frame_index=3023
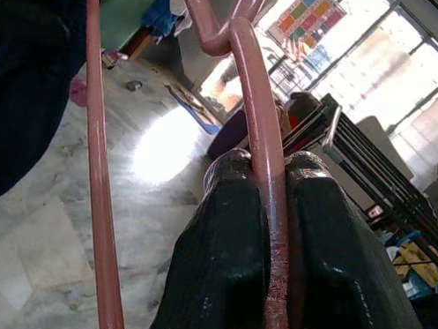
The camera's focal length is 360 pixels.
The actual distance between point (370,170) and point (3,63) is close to 93 centimetres.
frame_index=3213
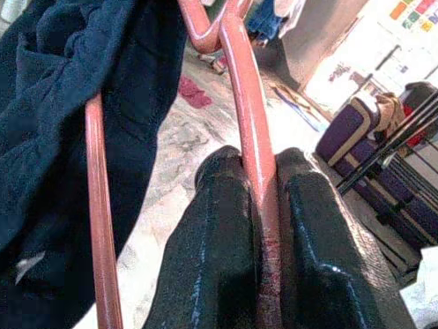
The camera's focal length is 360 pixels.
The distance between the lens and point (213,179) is 7 centimetres.
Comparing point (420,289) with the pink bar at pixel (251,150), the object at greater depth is point (420,289).
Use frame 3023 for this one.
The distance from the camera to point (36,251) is 109 centimetres.
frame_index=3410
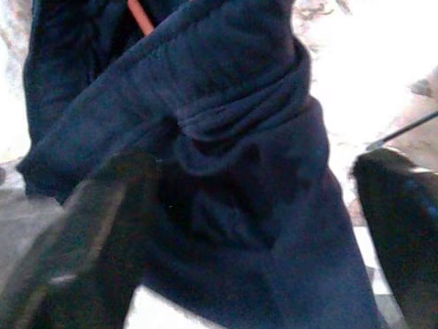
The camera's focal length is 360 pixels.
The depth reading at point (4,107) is 83 centimetres.
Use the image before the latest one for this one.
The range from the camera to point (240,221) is 6 centimetres.
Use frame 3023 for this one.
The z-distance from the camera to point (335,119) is 115 centimetres.
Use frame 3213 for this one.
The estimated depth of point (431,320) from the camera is 78 centimetres.
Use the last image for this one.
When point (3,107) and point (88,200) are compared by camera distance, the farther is point (3,107).
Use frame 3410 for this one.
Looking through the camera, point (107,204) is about 7 centimetres away.
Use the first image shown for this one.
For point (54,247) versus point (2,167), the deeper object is point (54,247).
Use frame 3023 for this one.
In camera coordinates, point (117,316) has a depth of 11 centimetres.
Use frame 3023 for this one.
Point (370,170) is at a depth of 98 centimetres.
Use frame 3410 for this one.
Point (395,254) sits 8 centimetres from the camera.
